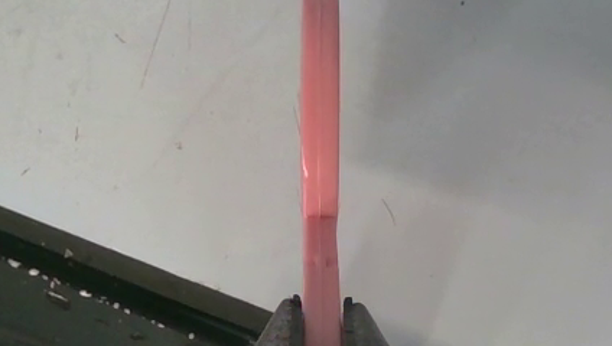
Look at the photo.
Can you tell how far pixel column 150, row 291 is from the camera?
I'd say 36.4 centimetres.

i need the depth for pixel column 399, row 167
Around 32.7 centimetres.

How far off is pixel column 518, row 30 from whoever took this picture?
It's 30.8 centimetres away.

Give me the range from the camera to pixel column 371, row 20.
The camera is 31.9 centimetres from pixel column 371, row 20.

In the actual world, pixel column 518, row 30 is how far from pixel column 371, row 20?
Close to 7.2 centimetres.

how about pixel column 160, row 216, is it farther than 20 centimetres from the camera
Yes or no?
yes

